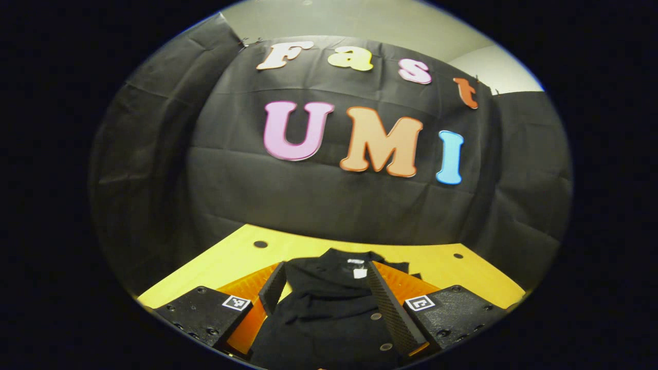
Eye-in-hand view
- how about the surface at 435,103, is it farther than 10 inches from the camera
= Yes.
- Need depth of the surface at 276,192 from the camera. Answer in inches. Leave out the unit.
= 25.3
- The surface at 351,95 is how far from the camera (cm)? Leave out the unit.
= 60.2
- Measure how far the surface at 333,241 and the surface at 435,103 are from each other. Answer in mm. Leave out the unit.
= 897
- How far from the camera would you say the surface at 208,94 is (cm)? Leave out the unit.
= 58.6
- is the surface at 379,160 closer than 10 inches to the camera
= No.
